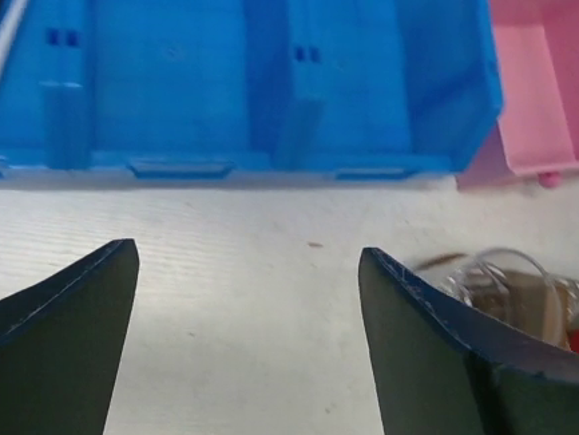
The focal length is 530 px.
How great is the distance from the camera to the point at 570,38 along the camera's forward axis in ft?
1.72

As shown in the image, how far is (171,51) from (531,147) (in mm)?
355

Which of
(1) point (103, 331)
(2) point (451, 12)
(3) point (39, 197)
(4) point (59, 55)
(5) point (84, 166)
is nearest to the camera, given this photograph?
(1) point (103, 331)

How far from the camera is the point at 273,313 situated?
1.386 feet

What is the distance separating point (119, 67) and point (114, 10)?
0.165 feet

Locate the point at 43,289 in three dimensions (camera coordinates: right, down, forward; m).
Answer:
(-0.050, 0.015, 0.104)

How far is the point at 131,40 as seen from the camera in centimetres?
41.7

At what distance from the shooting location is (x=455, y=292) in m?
0.35

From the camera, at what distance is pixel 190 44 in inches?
17.01

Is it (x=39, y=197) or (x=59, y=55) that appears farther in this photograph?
(x=39, y=197)

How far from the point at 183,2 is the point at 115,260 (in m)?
0.37

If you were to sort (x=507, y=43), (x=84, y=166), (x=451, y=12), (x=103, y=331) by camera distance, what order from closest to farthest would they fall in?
1. (x=103, y=331)
2. (x=84, y=166)
3. (x=451, y=12)
4. (x=507, y=43)

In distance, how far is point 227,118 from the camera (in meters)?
0.43

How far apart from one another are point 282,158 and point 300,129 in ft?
0.10

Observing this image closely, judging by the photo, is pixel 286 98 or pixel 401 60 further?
pixel 401 60

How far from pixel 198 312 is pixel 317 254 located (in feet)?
0.36

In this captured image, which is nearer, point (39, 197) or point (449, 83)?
point (39, 197)

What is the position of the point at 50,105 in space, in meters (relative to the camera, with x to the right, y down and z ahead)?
(-0.140, -0.066, 0.297)

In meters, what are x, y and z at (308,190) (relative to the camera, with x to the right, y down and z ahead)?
(0.015, -0.023, 0.447)

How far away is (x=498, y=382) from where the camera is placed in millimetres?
62

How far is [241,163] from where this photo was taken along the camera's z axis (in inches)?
14.81

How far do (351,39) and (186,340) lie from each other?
0.30m

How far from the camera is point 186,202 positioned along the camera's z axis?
0.41 m
